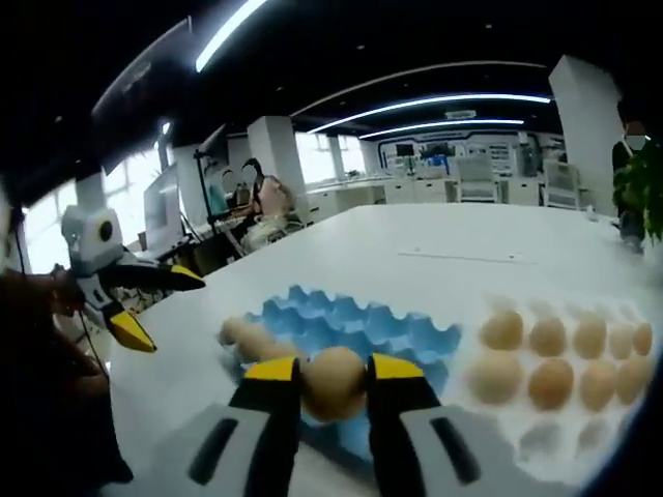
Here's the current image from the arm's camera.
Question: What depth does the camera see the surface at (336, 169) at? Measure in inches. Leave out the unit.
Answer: 225.7

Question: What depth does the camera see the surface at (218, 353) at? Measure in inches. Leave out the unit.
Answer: 9.4

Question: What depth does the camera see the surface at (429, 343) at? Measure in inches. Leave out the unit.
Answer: 7.1

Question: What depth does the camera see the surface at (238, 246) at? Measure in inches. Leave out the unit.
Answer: 82.0

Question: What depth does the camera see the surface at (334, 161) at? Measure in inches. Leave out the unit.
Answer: 224.6

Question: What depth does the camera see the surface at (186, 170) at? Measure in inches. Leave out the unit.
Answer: 137.0

